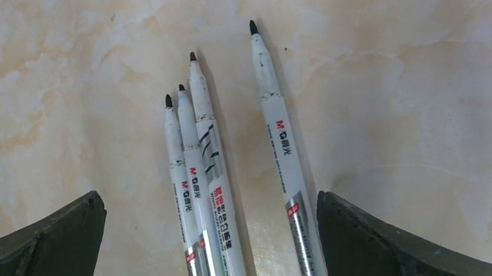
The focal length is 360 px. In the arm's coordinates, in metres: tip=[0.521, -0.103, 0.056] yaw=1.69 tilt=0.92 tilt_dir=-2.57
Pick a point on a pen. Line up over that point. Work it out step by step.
Pen: pixel (299, 210)
Where the gripper would land: (240, 190)
Error right in the image ≈ 0.030 m
Error up in the image ≈ -0.006 m
Image right, in the arm's axes = (cos(yaw), sin(yaw)) = (cos(1.69), sin(1.69)) = (-0.119, 0.993)
Image up, in the arm's axes = (-sin(yaw), cos(yaw)) = (-0.993, -0.119)
Move = error right × image right + error up × image up = 0.030 × (-0.119, 0.993) + (-0.006) × (-0.993, -0.119) = (0.002, 0.031) m
New position = tip + move = (0.521, -0.103) + (0.002, 0.031) = (0.523, -0.072) m
Distance to move = √(0.002² + 0.031²) = 0.031 m
Lined up to begin with (within 0.02 m)? 0.031 ≥ 0.02, so no
